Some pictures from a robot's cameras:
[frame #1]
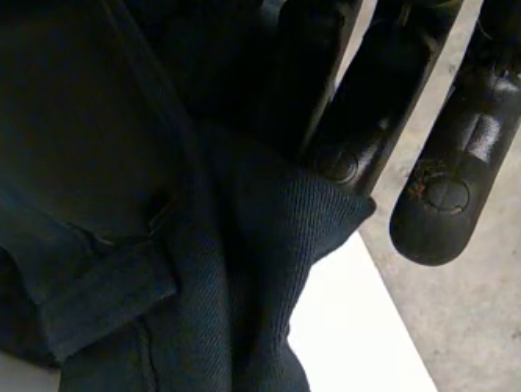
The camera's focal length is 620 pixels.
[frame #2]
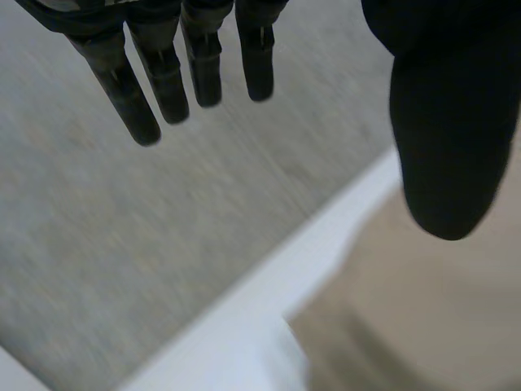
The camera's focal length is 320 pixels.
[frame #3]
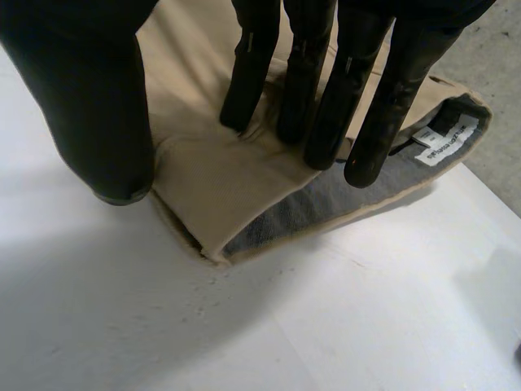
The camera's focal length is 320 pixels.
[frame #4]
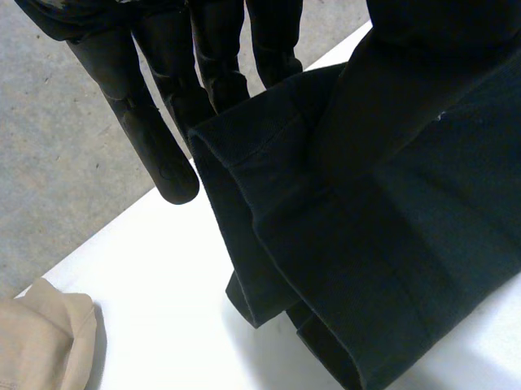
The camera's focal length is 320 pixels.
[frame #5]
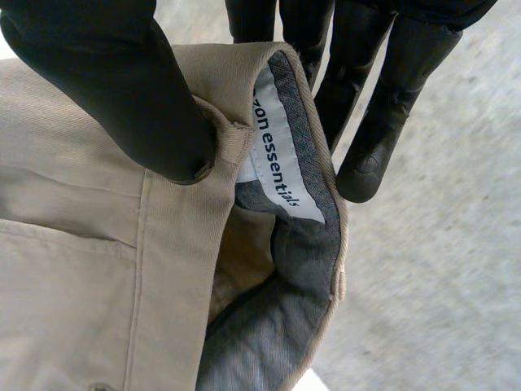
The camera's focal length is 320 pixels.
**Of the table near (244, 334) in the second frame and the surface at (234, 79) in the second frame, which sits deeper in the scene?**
the surface at (234, 79) in the second frame

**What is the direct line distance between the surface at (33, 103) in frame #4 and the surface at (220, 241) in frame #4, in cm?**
45.5 cm

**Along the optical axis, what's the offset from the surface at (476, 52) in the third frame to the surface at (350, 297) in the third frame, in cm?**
-35.2 cm

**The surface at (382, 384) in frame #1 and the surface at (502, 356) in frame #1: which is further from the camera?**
the surface at (502, 356) in frame #1

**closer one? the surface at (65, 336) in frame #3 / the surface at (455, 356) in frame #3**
the surface at (65, 336) in frame #3

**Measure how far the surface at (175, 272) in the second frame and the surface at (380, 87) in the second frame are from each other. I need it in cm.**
58.2 cm

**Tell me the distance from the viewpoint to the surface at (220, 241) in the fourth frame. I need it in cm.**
33.3 cm

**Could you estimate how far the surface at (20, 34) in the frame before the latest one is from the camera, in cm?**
51.4 cm

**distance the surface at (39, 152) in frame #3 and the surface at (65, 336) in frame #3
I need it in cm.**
6.6 cm

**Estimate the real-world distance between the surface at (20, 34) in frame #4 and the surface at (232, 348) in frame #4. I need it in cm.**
60.1 cm

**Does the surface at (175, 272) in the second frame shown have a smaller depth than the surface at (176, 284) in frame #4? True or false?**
false

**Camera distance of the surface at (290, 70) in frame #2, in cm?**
64.9 cm

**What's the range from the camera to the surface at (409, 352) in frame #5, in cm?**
56.3 cm

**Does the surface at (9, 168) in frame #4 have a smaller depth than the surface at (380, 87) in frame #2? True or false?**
true

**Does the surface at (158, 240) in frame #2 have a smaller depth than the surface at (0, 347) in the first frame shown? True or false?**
false

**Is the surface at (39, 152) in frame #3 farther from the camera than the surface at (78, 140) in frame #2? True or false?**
false

